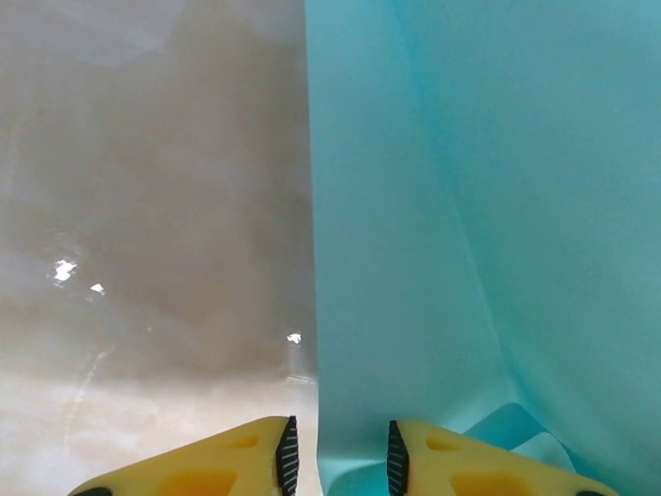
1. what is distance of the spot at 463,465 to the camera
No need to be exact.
7 cm.
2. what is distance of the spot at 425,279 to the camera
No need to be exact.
10 cm.
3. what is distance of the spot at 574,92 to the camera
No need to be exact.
9 cm.
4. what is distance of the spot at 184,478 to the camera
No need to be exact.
7 cm.
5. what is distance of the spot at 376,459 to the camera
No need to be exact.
11 cm.
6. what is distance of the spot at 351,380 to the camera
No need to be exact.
10 cm.
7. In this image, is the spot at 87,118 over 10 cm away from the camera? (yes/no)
No.
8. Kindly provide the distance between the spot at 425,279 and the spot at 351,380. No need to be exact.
3 cm.
